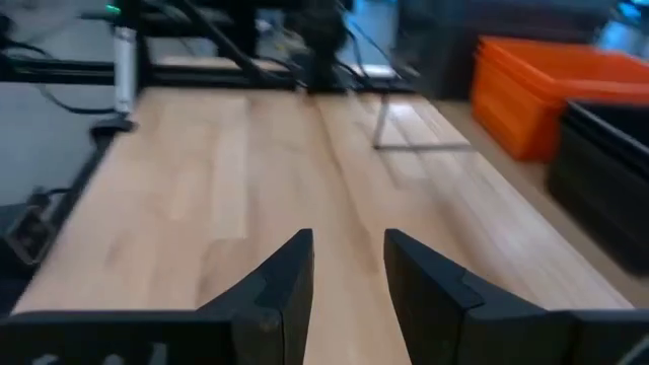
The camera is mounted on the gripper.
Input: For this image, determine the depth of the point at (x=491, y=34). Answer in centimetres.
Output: 31.8 centimetres
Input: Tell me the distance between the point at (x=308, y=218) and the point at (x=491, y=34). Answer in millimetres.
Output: 278 millimetres
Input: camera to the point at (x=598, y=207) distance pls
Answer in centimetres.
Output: 20.2 centimetres
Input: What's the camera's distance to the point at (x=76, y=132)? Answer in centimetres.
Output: 51.6 centimetres
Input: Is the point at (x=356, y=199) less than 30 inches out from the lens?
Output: yes
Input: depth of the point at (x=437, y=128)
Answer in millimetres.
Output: 636 millimetres
